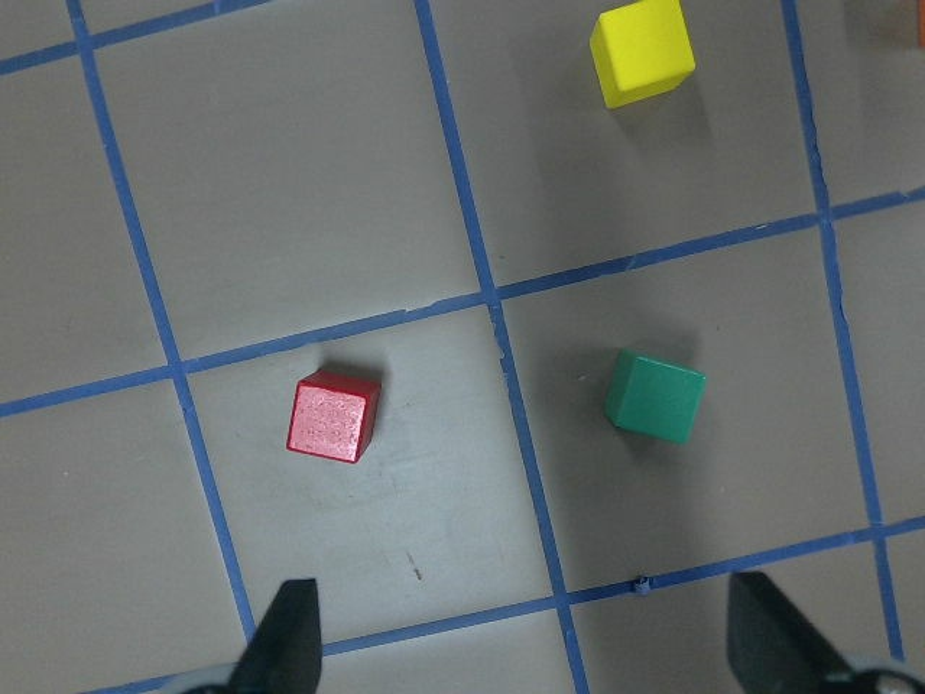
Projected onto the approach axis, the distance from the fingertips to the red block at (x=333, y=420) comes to 285mm.
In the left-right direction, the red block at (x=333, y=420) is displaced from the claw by 103mm to the left.
